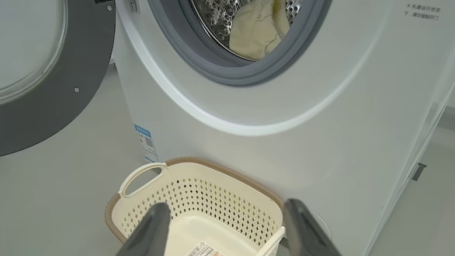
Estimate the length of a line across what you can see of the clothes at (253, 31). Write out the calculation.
True span ≈ 12.4 cm
Opposite edges: (231, 49), (285, 6)
Span in the image = sqrt((285 - 231)^2 + (49 - 6)^2) = 69 px
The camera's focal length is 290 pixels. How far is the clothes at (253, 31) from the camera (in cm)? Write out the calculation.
Distance = focal length * true span / span in the image = 290 * 12.4 / 69 = 52.1 cm
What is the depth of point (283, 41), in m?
0.360
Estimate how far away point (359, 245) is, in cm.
44.3
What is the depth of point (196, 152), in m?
0.598
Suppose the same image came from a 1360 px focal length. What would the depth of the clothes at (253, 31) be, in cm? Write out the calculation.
Distance = focal length * true span / span in the image = 1360 * 12.4 / 69 = 244.4 cm
